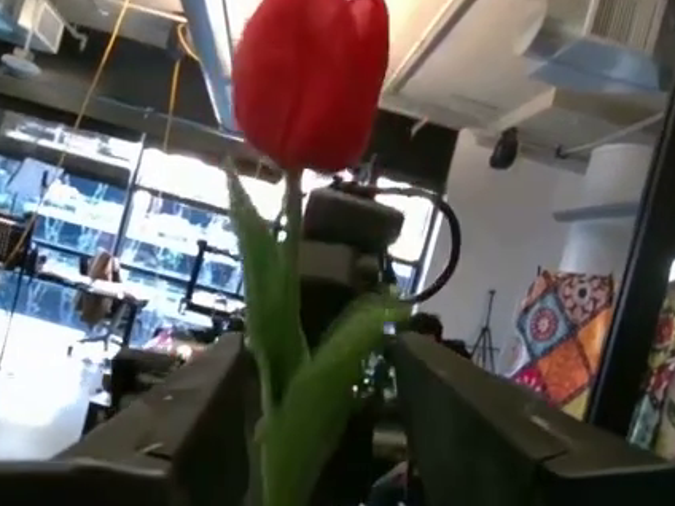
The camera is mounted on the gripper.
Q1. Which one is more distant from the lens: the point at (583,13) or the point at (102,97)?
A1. The point at (102,97).

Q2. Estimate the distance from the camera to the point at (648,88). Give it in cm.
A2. 307 centimetres.

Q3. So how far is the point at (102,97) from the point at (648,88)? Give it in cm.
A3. 412 centimetres.

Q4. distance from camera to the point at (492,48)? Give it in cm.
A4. 365 centimetres.

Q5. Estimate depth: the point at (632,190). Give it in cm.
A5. 425 centimetres.

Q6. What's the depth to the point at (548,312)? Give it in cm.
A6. 339 centimetres.

